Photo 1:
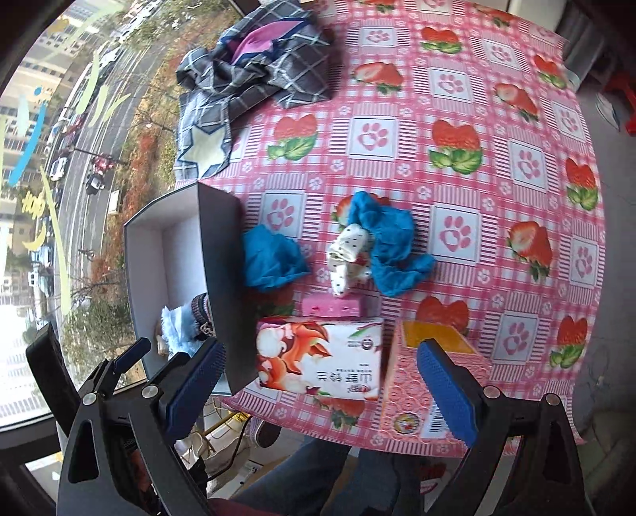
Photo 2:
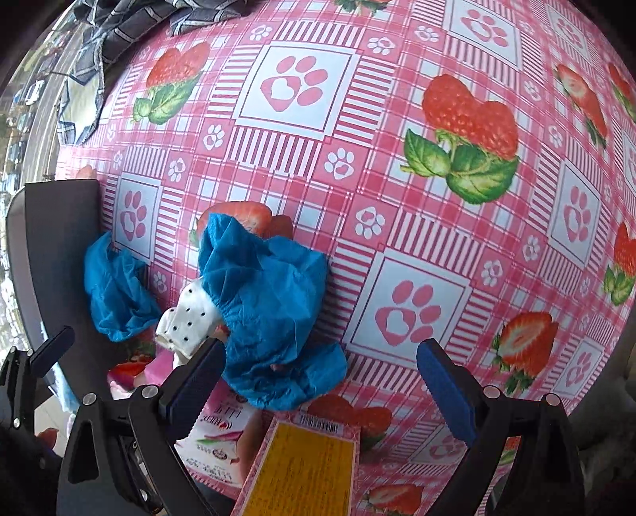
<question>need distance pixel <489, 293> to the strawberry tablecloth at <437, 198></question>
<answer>Approximately 7.1 cm.</answer>
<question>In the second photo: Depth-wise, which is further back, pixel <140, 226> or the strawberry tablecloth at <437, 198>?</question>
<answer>That's pixel <140, 226>.</answer>
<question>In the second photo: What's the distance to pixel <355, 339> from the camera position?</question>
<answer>I'd say 15.8 cm.</answer>
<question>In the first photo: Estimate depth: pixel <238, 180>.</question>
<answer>37.0 cm, roughly.</answer>
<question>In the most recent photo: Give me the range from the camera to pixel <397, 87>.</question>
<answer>The depth is 11.6 cm.</answer>
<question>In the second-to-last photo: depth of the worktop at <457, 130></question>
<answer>I'd estimate 26.8 cm.</answer>
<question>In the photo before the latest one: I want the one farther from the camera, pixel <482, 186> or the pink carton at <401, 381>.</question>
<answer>Pixel <482, 186>, by depth.</answer>
